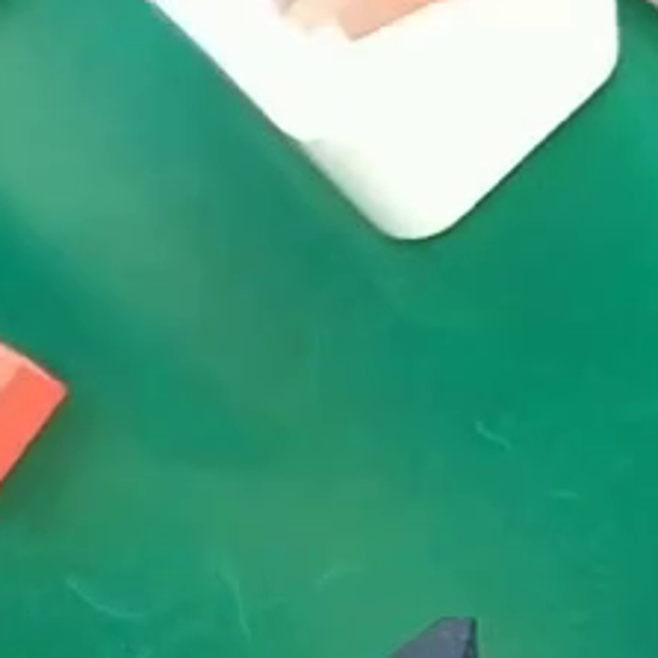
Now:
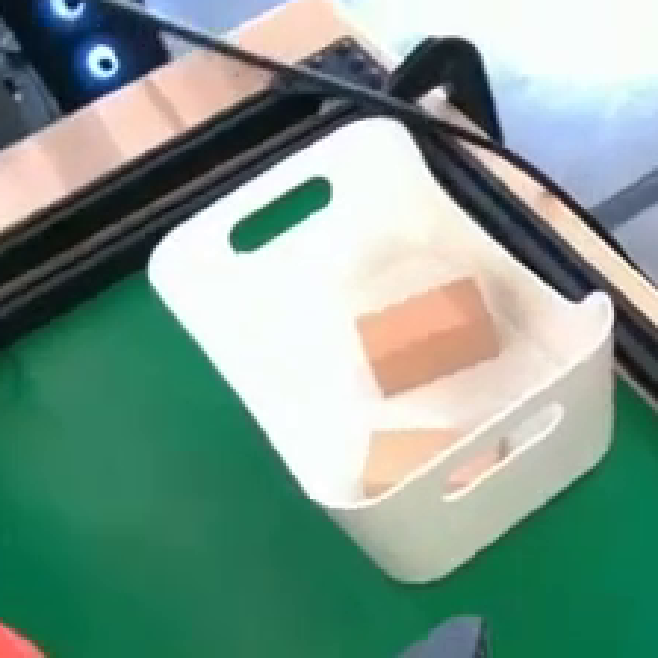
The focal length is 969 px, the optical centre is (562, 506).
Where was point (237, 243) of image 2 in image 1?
out of view
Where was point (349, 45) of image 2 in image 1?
out of view
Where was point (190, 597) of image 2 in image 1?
[180, 282]
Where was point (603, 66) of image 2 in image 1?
out of view
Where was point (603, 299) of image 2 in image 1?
out of view
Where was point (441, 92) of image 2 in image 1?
out of view
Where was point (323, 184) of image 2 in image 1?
out of view
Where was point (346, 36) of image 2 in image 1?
out of view
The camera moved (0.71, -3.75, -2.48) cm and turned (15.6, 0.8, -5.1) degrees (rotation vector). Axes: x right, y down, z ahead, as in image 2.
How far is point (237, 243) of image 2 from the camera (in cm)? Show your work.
In image 1: out of view, so can't triangulate
Depth by eye: about 50.1 cm
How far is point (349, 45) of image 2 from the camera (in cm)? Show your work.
In image 1: out of view, so can't triangulate
Depth by eye: about 60.3 cm
